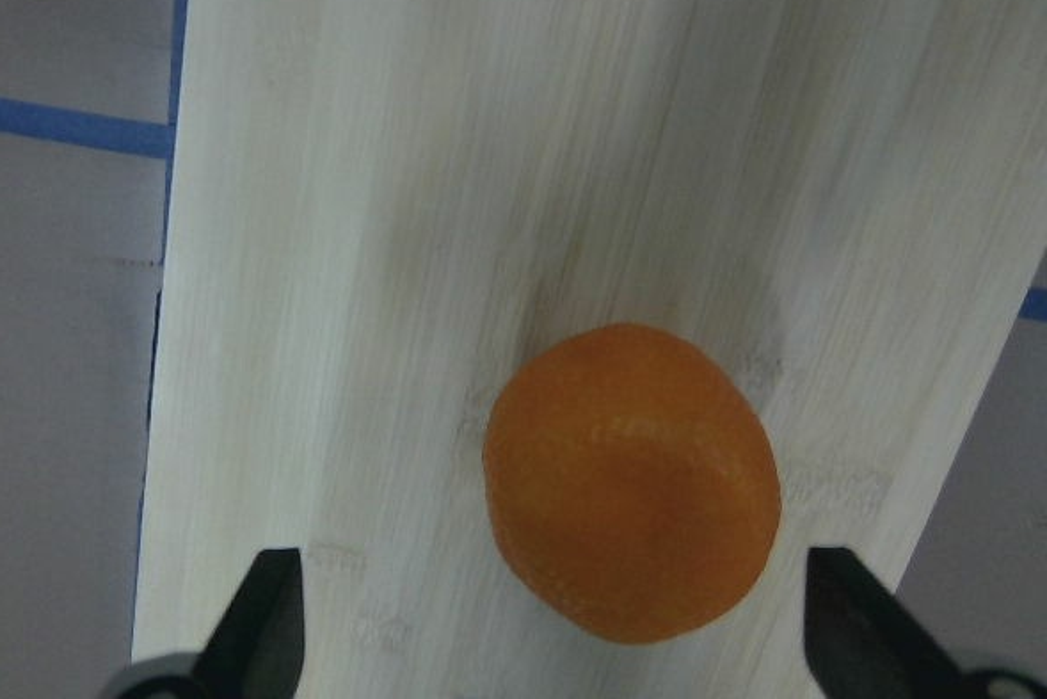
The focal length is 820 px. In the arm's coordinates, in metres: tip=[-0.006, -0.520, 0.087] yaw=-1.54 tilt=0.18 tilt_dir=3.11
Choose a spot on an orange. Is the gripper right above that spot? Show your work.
Orange: pixel (633, 502)
Where the gripper would land: (541, 507)
Gap right in the picture ≈ 0.020 m
Gap up in the picture ≈ 0.002 m
Picture right, in the arm's axes = (cos(yaw), sin(yaw)) = (cos(-1.54), sin(-1.54)) = (0.031, -1.000)
Picture up, in the arm's axes = (-sin(yaw), cos(yaw)) = (1.000, 0.031)
Move = gap right × picture right + gap up × picture up = 0.020 × (0.031, -1.000) + 0.002 × (1.000, 0.031) = (0.003, -0.020) m
New position = tip + move = (-0.006, -0.520) + (0.003, -0.020) = (-0.003, -0.540) m
Length of the move = √(0.003² + (-0.020)²) = 0.02022 m
Lined up (within 0.02 m)? 0.02022 ≥ 0.02, so no
